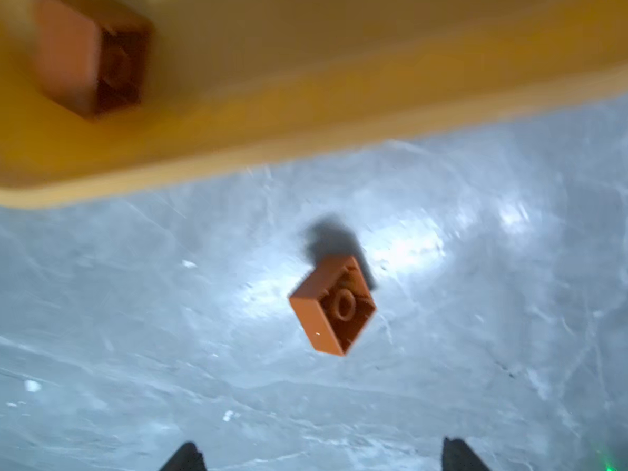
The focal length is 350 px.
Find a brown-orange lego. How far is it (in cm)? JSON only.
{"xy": [332, 300], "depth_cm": 16.2}
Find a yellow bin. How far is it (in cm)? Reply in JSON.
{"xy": [356, 48], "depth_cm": 13.0}
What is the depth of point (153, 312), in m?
0.212
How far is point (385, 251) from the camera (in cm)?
17.2
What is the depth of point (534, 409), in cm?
20.3
